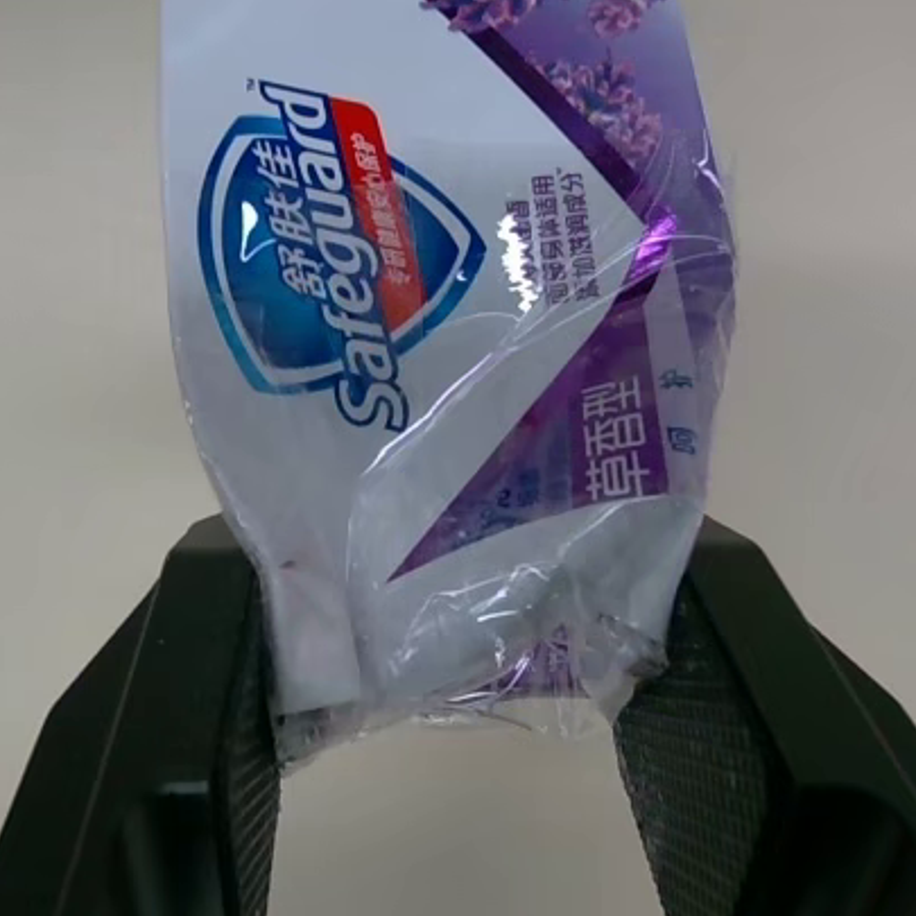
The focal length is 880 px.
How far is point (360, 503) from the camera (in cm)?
7.8
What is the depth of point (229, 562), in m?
0.077
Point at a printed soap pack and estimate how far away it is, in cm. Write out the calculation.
Position in the image: (448, 234)
Endpoints: (175, 332), (729, 332)
Size in the image = 729 − 175 = 554 px
Actual size ≈ 5.4 cm
Distance from the camera = focal length × actual size ÷ size in the image = 880 × 5.4 ÷ 554 = 8.6 cm
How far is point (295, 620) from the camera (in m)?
0.075
